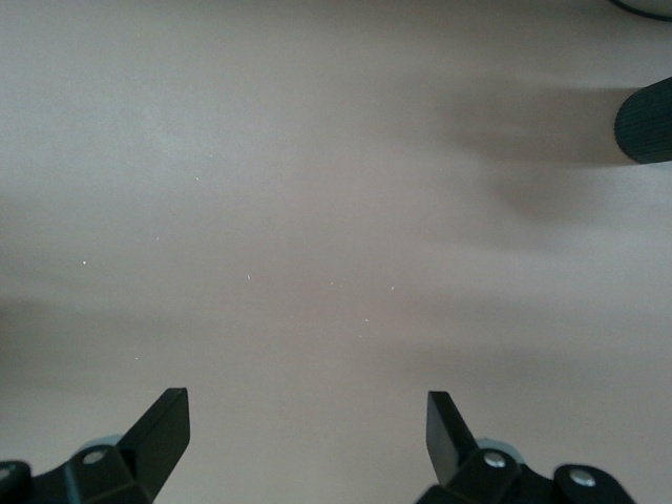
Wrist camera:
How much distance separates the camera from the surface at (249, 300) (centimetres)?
54.9 cm.
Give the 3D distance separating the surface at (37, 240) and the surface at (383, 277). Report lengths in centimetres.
46.6 cm.
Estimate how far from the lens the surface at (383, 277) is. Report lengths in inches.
21.4 in.
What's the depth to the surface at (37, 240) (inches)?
21.2 in.
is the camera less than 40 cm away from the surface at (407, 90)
No.
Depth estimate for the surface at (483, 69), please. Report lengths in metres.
0.511 m.
